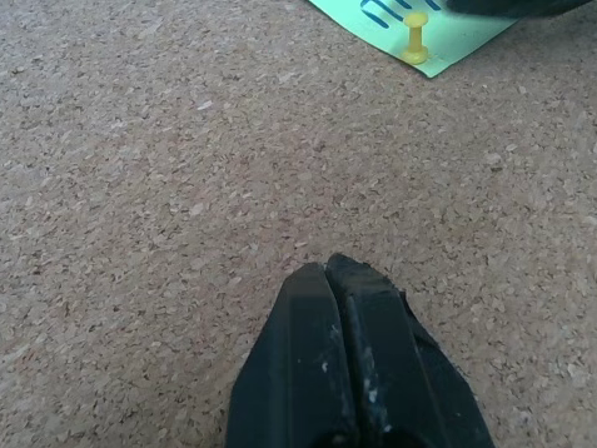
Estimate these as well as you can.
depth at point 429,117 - 5.4 in
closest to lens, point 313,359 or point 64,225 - Point 313,359
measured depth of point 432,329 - 4.0 in
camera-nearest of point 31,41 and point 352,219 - Point 352,219
